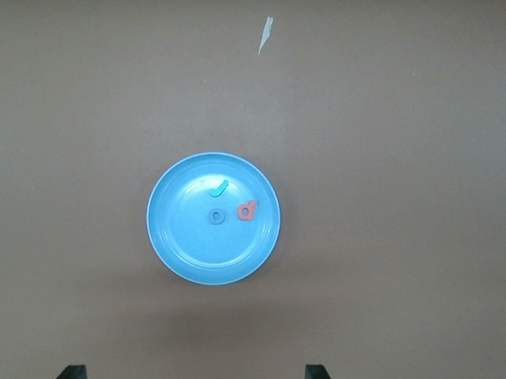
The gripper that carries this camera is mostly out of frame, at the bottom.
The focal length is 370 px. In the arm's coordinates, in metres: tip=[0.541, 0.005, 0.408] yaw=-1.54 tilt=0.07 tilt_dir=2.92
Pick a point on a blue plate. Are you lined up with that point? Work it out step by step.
Blue plate: pixel (214, 217)
Going straight down, the gripper lands at: (218, 233)
Offset right in the image ≈ -0.005 m
Offset up in the image ≈ 0.025 m
Image right, in the arm's axes = (cos(yaw), sin(yaw)) = (cos(-1.54), sin(-1.54)) = (0.031, -1.000)
Image up, in the arm's axes = (-sin(yaw), cos(yaw)) = (1.000, 0.031)
Move = offset right × image right + offset up × image up = -0.005 × (0.031, -1.000) + 0.025 × (1.000, 0.031) = (0.025, 0.006) m
Goal = tip + move = (0.541, 0.005) + (0.025, 0.006) = (0.566, 0.011) m
Distance to move = √(0.025² + 0.006²) = 0.026 m
Lined up (within 0.02 m)? 0.026 ≥ 0.02, so no
